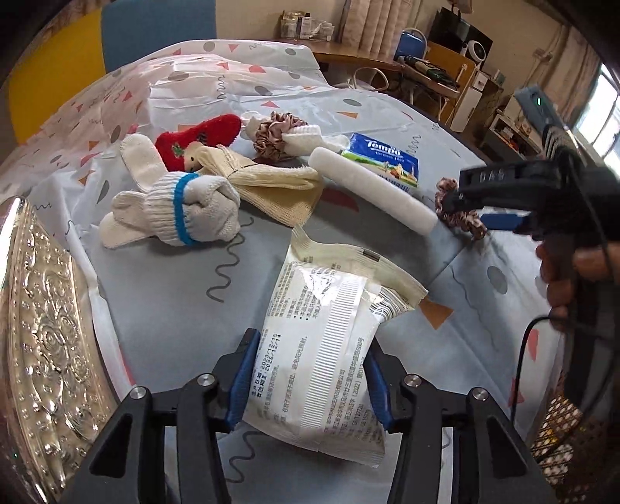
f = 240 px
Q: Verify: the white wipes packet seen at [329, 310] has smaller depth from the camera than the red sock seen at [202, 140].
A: yes
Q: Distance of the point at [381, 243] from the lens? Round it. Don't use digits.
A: eighteen centimetres
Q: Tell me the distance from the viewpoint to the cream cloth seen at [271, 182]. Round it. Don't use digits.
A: sixteen centimetres
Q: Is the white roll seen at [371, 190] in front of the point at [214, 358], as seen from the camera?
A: no
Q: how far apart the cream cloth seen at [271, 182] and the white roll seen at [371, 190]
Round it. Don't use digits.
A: seven centimetres
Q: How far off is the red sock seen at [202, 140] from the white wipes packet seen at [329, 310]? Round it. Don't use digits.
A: nineteen centimetres
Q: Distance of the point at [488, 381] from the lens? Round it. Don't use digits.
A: thirteen centimetres
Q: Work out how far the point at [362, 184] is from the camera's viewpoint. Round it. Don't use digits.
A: fifteen centimetres
